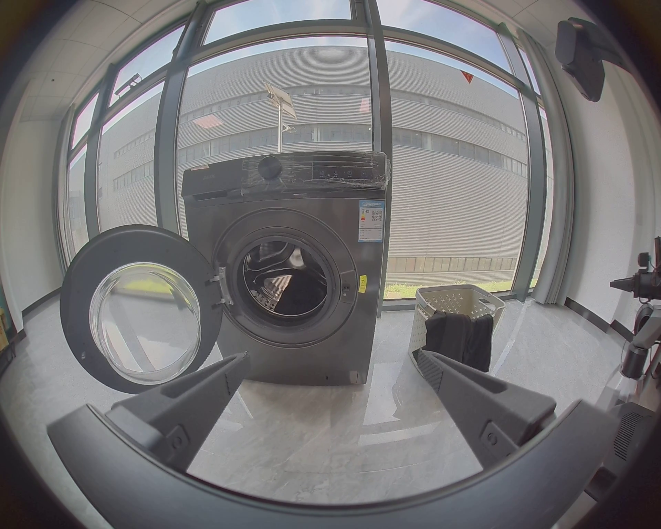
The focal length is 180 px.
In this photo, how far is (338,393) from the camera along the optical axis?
0.633m

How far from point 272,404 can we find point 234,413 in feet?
0.509

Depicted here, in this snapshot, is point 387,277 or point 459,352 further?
point 387,277

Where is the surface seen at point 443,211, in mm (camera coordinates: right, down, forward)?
(753, -347, 1040)

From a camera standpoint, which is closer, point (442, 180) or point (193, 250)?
point (193, 250)

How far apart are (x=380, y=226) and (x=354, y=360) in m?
0.476

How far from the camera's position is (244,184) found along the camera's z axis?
1.367 ft

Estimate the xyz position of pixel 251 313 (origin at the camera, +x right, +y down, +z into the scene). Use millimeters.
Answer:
(-263, 164, 554)

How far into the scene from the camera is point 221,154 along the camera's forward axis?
37.46 inches

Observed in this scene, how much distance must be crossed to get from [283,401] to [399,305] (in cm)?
95.5

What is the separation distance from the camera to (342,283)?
51.9 centimetres

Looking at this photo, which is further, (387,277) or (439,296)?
(387,277)

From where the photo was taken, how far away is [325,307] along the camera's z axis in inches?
21.36

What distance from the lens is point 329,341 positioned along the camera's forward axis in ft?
1.882

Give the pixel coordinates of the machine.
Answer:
(297,269)

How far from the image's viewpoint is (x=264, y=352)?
0.595m

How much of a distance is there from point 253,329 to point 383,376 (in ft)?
1.939

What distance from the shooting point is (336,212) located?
17.67 inches
